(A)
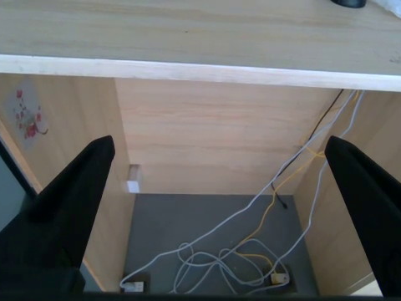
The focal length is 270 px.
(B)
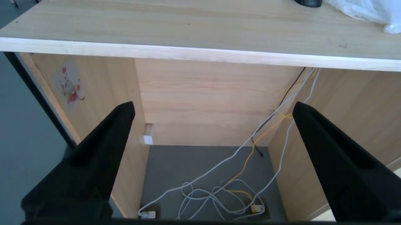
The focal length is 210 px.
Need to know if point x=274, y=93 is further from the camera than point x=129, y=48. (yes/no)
Yes.
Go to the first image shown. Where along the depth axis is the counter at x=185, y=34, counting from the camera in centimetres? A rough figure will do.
29 cm.
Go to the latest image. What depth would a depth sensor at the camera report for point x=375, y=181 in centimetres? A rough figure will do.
8 cm.
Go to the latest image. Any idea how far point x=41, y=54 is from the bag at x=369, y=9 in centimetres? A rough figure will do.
53 cm.
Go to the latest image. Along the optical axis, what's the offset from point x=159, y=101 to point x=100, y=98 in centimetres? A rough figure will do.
-47 cm.
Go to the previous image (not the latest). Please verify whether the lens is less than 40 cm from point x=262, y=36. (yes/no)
Yes.
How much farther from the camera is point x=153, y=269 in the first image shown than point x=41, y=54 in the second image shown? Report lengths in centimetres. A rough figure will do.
73 cm.
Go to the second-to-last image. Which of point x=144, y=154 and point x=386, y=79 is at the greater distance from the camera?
Point x=144, y=154.
